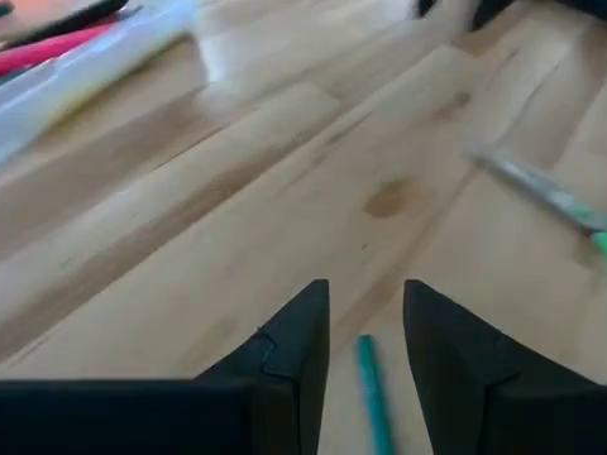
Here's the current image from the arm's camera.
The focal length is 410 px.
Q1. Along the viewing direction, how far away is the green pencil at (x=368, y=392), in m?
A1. Its depth is about 0.165 m.

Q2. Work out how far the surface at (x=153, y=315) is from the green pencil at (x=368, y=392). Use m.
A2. The distance is about 0.098 m.

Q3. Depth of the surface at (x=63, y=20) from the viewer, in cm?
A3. Maybe 29.8 cm.

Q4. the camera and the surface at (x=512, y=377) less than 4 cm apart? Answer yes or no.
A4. No

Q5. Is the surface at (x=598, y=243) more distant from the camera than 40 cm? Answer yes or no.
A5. No

